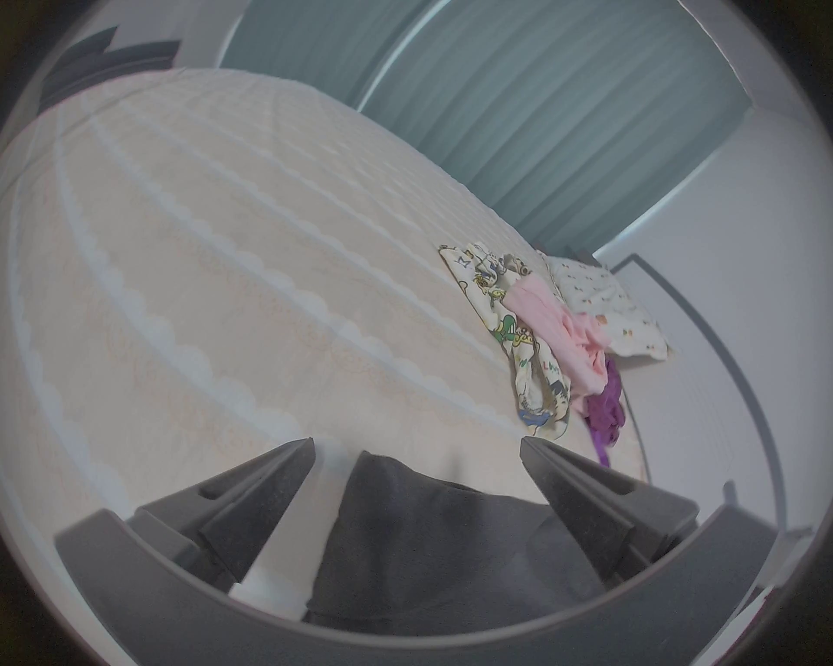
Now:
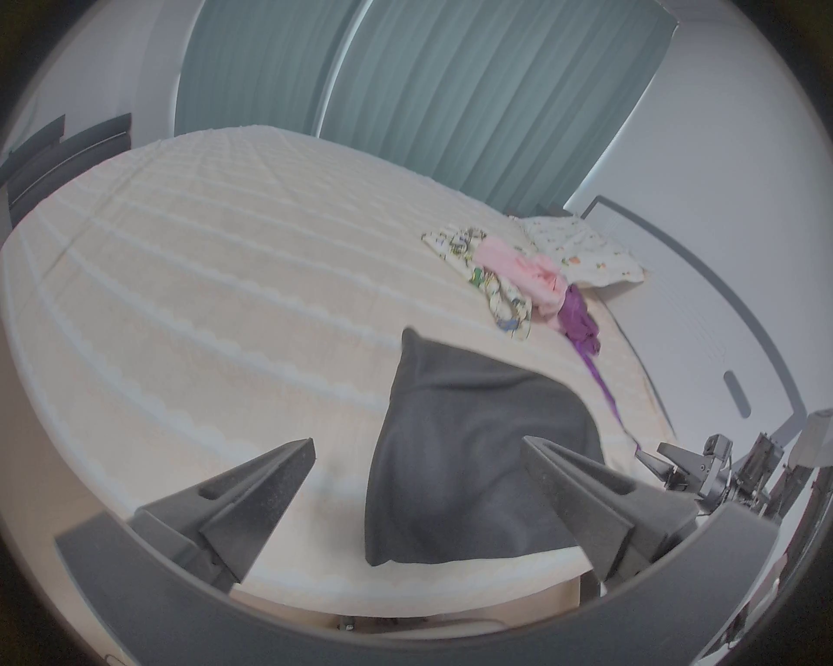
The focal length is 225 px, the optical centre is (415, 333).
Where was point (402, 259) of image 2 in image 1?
[402, 276]
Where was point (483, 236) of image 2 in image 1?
[524, 272]
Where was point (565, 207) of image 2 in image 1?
[595, 255]
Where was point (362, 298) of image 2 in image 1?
[298, 343]
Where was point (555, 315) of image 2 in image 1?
[581, 396]
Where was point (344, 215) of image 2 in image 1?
[337, 189]
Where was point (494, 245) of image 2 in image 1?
[538, 290]
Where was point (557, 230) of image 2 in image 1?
[585, 280]
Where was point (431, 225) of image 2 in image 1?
[455, 237]
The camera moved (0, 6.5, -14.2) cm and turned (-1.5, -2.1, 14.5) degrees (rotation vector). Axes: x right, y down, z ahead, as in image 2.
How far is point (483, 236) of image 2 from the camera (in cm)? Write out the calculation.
Match in image 1: (524, 272)
Lens distortion: too large to triangulate
Depth ≈ 46.6 cm
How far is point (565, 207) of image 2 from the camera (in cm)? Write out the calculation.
Match in image 1: (595, 255)
Lens distortion: too large to triangulate
Depth ≈ 130.7 cm
